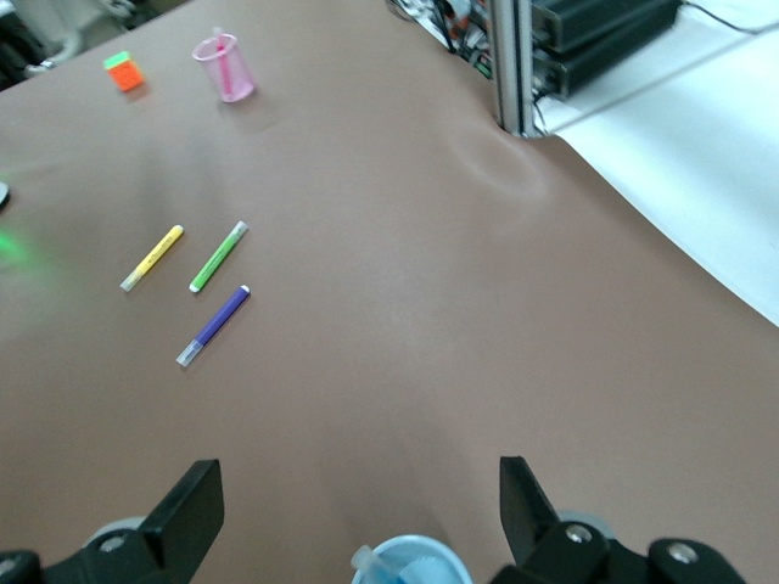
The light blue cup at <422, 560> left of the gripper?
Nope

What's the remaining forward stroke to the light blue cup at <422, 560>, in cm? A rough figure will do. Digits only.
20

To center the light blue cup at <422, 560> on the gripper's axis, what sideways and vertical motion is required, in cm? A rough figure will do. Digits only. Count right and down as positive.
(4, 18)

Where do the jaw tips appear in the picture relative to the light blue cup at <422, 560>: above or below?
Above

